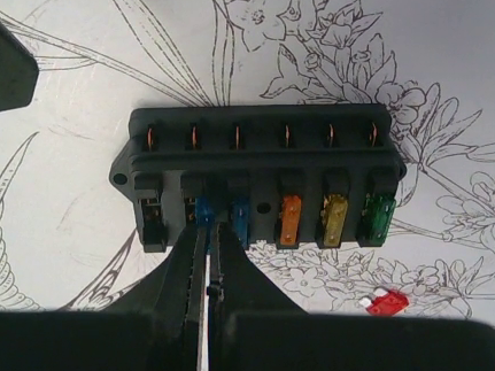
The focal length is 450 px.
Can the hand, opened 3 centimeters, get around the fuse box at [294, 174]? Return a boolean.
false
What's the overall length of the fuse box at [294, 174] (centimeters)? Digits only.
10.6
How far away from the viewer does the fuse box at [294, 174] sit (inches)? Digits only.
5.9
